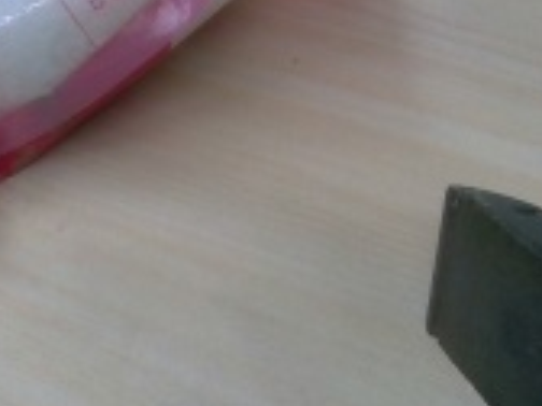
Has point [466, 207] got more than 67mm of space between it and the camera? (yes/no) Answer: Yes.
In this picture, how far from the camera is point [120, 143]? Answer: About 191mm.
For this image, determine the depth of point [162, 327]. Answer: About 161mm.
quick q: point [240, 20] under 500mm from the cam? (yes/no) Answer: Yes.
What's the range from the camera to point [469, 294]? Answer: About 97mm.
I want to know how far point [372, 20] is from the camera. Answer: About 228mm.
